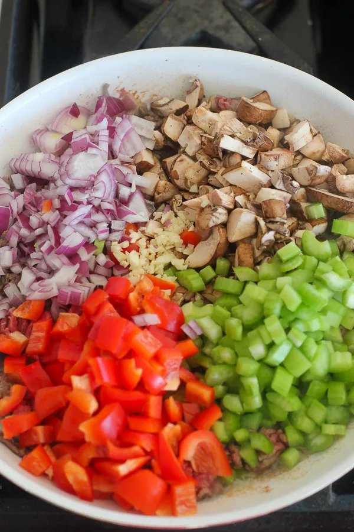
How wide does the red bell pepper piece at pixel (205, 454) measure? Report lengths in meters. A grasp on the red bell pepper piece at pixel (205, 454) requires a jaw opening of about 0.026 m.
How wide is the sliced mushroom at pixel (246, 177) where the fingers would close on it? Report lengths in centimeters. The sliced mushroom at pixel (246, 177) is roughly 2.0 cm across.
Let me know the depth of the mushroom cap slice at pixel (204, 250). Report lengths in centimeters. The z-distance from the camera to the mushroom cap slice at pixel (204, 250) is 54.2 cm.
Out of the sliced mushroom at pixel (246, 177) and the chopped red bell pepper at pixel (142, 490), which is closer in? The nearer to the camera, of the sliced mushroom at pixel (246, 177) and the chopped red bell pepper at pixel (142, 490), is the chopped red bell pepper.
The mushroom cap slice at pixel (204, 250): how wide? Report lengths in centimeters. To grasp the mushroom cap slice at pixel (204, 250), the gripper must open about 1.6 cm.
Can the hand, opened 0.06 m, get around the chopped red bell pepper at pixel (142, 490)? Yes
